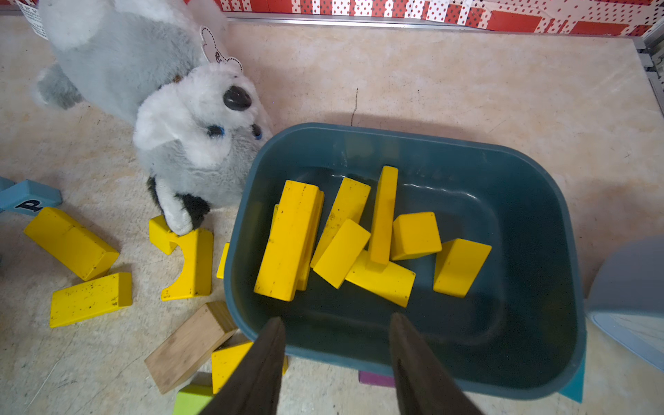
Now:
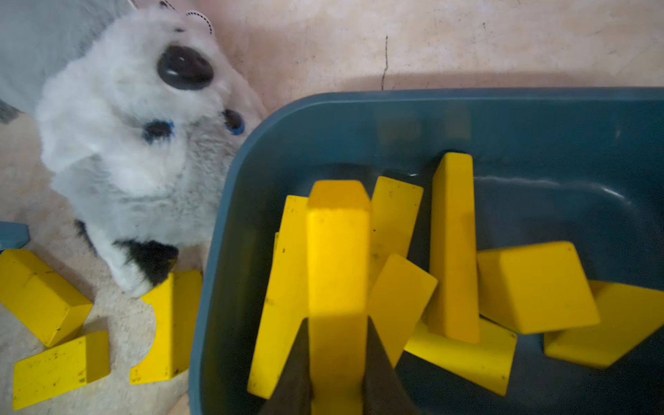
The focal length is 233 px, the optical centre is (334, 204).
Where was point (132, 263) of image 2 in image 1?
[184, 209]
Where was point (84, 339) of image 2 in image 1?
[117, 275]
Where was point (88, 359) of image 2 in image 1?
[120, 289]
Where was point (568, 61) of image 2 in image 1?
[463, 121]
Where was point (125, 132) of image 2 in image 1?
[197, 129]
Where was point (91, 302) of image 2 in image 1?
[118, 252]
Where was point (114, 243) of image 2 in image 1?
[175, 195]
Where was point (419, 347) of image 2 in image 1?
[357, 278]
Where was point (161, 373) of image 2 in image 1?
[186, 292]
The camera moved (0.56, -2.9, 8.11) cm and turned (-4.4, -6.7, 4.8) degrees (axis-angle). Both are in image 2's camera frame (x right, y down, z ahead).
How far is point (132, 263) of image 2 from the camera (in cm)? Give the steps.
Same point in image 1: (184, 209)
Lens distortion: small
Without the rotation = (184, 209) rotated by (4.4, 6.7, -4.8) degrees = (220, 202)
Shift in x = 220 − 132 = 88 px
Pixels from centre = 220 − 334 = -114 px
Depth = (focal length × move right − pixels from centre × move ahead) / shift = (233 × 0.56 − (-114) × 8.11) / 88 = (130.48 − (-924.54)) / 88 = 1055.02 / 88 = 12.0 cm
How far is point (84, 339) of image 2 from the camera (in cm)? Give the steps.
Same point in image 1: (117, 275)
Lens distortion: small, but non-square pixels can throw off triangulation
Depth ≈ 16.4 cm
